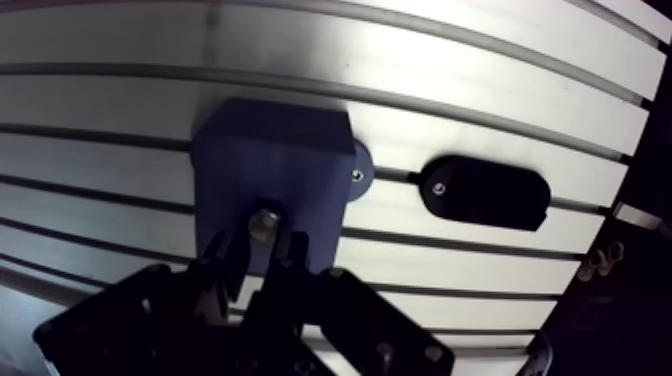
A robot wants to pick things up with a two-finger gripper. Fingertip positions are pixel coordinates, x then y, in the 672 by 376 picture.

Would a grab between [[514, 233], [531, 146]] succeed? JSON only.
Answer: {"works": true}

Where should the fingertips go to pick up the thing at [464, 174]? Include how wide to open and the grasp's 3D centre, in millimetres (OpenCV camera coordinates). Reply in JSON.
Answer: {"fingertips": [[493, 137], [497, 236]], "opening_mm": 81, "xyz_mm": [114, -5, 249]}

